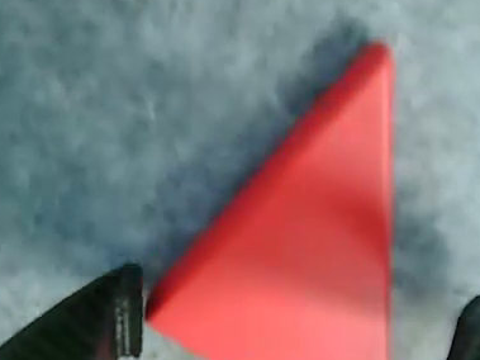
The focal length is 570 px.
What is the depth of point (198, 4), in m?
0.096
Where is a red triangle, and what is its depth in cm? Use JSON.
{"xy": [277, 295], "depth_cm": 11.4}
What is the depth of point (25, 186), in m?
0.112
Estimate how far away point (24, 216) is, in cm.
11.5
